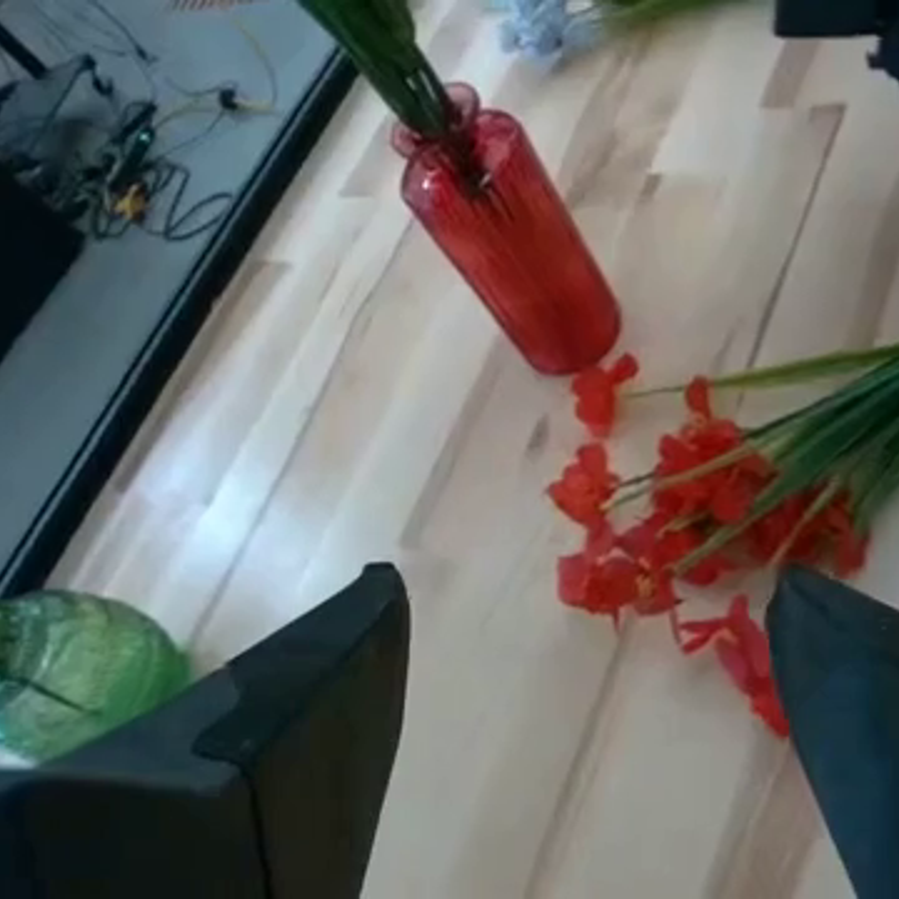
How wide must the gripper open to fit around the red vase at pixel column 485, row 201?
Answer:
0.048 m
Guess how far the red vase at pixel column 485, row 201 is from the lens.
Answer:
0.295 m
